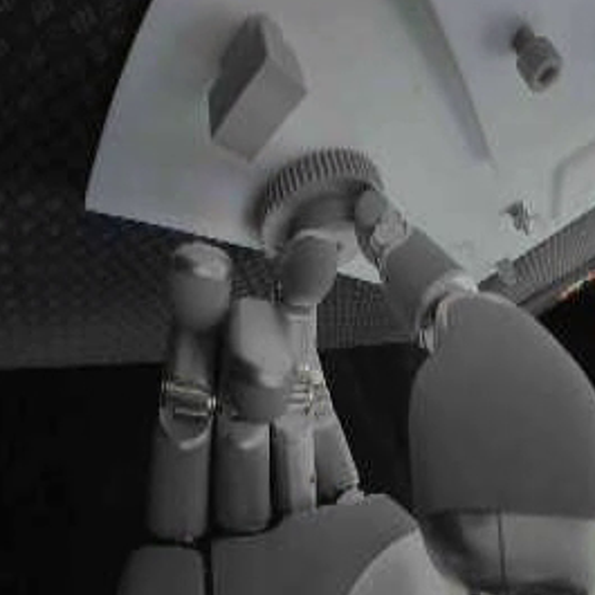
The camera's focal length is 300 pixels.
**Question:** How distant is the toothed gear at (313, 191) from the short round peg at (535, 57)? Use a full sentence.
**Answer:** Measured in 3D, the distance from the short round peg at (535, 57) to the toothed gear at (313, 191) is 8.7cm.

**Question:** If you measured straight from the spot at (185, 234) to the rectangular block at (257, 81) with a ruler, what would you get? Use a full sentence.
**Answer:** The spot at (185, 234) and the rectangular block at (257, 81) sit about 9.1cm from each other.

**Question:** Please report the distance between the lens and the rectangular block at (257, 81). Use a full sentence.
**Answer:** From the viewpoint of this photo, the rectangular block at (257, 81) is 5.8cm away.

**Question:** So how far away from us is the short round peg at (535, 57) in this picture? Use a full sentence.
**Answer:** The short round peg at (535, 57) appears at a camera distance of 5.9cm.

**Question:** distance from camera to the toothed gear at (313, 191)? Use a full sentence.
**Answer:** The depth of the toothed gear at (313, 191) is 11.9cm.

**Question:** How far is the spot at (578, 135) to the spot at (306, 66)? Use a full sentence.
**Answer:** The distance of the spot at (578, 135) from the spot at (306, 66) is about 17.6cm.

